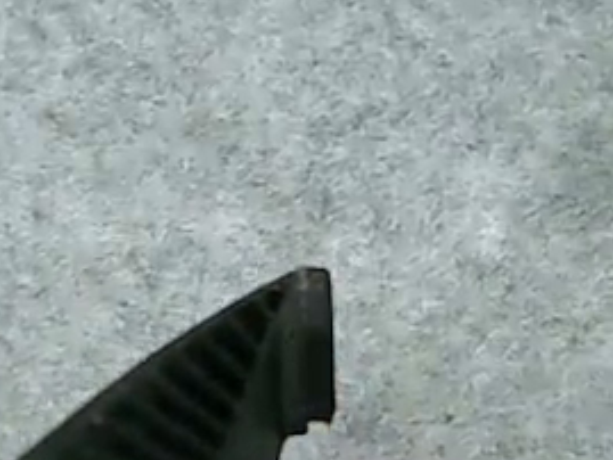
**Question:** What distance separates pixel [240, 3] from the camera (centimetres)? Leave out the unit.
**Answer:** 18.9

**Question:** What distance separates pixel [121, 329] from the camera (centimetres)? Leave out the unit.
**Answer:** 22.2

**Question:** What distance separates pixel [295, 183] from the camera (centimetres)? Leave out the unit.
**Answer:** 20.4

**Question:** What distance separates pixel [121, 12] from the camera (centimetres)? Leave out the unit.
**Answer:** 19.2

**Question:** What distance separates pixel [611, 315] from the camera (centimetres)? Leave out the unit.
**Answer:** 21.2

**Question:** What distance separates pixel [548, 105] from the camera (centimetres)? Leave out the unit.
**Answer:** 19.2

